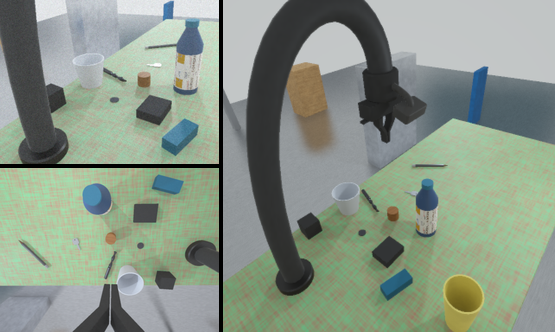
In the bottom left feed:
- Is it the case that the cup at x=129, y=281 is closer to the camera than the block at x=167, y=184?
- No.
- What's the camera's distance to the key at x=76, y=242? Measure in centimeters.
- 37.9 cm.
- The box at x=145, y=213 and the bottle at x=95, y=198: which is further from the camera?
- The box.
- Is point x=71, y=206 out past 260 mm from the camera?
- Yes.
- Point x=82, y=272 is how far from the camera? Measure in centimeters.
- 42.2 cm.
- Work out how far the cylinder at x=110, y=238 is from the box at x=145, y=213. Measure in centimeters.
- 13.0 cm.
